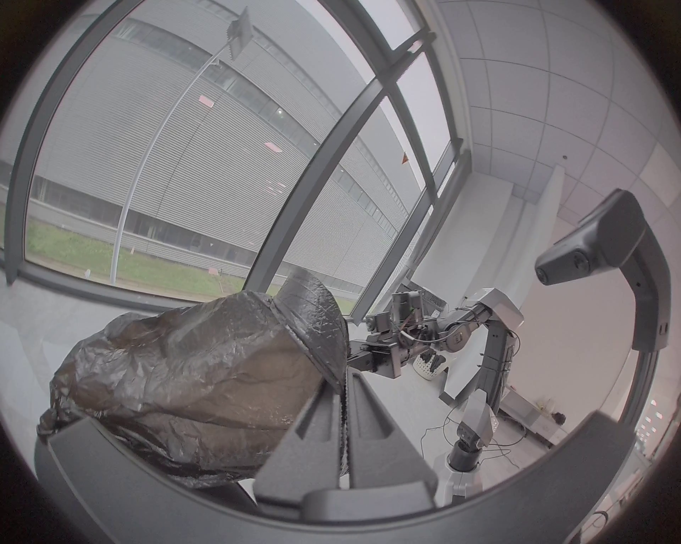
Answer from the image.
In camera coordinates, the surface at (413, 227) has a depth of two hundred five centimetres.
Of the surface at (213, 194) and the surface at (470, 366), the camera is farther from the surface at (470, 366).
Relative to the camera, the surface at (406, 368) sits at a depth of one hundred seventy-nine centimetres.
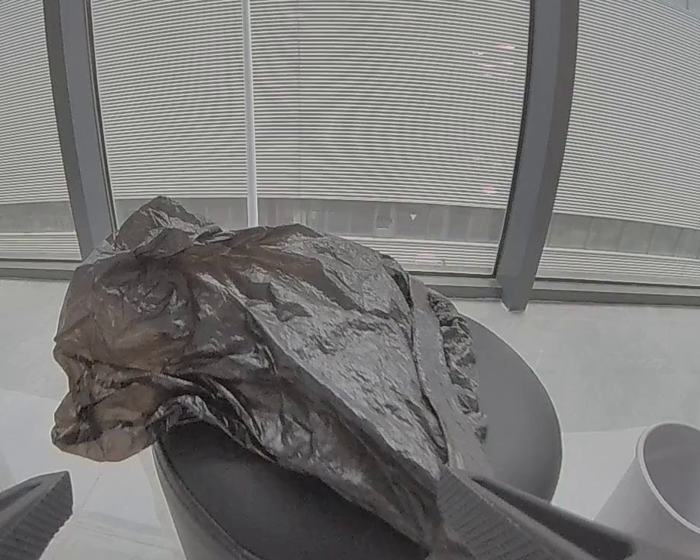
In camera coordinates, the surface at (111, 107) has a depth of one hundred eight centimetres.
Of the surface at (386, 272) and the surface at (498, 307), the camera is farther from the surface at (498, 307).
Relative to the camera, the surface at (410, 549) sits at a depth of twenty centimetres.
